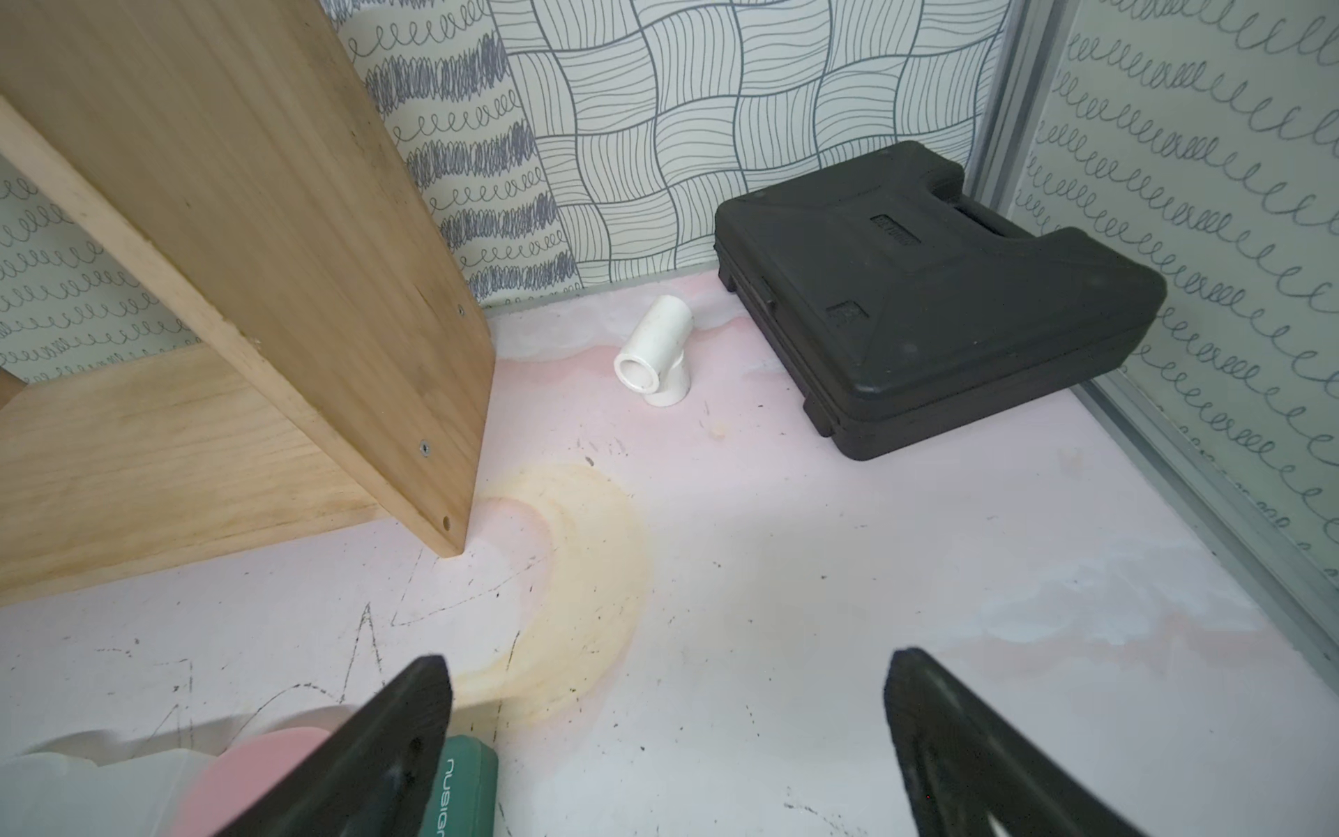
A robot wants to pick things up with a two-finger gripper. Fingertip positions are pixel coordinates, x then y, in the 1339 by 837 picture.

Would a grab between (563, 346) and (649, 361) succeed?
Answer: No

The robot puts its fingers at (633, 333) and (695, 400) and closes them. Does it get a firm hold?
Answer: Yes

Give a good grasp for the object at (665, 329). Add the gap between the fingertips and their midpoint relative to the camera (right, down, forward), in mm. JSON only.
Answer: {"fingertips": [[644, 411], [700, 323]], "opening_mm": 88, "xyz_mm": [9, -30, 331]}

